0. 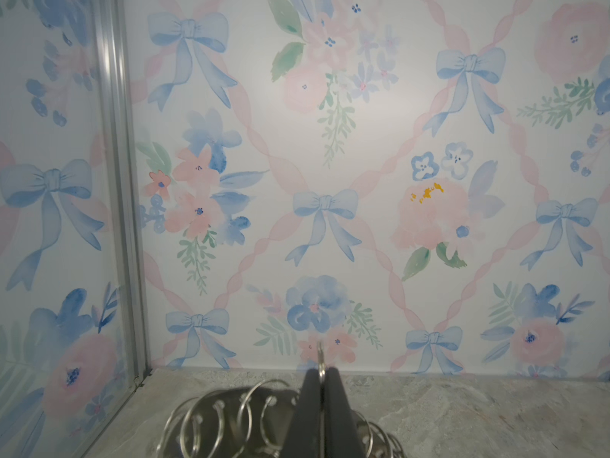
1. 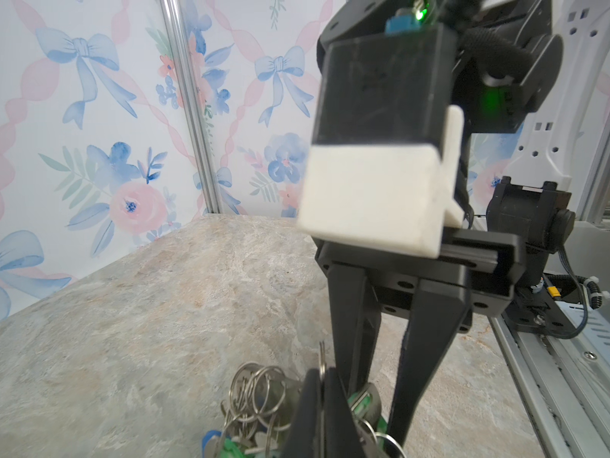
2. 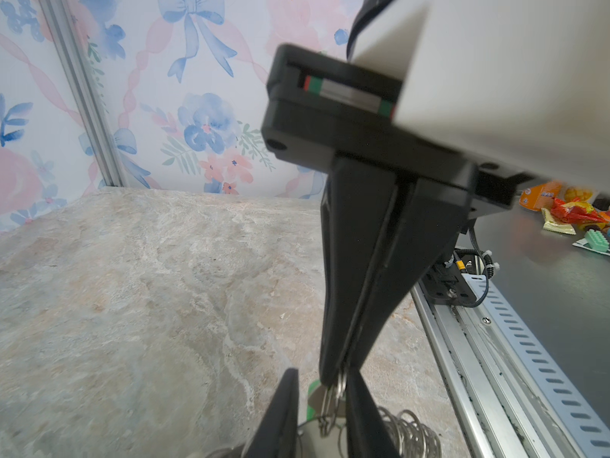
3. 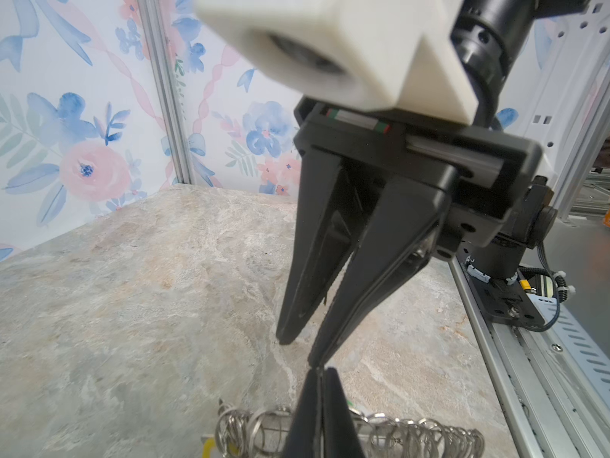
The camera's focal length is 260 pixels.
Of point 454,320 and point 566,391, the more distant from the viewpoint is point 454,320.
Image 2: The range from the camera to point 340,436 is 96 millimeters.
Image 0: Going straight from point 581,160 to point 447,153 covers 302 millimeters.
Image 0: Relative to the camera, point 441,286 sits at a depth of 586 millimeters.
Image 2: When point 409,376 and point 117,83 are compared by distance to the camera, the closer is point 409,376.
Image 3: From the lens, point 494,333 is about 304 millimeters away.
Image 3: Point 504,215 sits 95 millimeters from the camera.
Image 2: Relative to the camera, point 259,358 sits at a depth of 283 millimeters.
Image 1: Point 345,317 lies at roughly 121 millimeters from the camera.
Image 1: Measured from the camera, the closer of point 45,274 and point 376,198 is point 376,198.
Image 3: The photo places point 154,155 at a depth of 733 millimeters.
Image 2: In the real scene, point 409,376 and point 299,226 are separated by 335 millimeters, point to point.
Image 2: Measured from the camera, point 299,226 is 537 millimeters away.
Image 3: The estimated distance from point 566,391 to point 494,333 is 77 millimeters.
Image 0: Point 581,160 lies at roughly 524 millimeters from the camera.
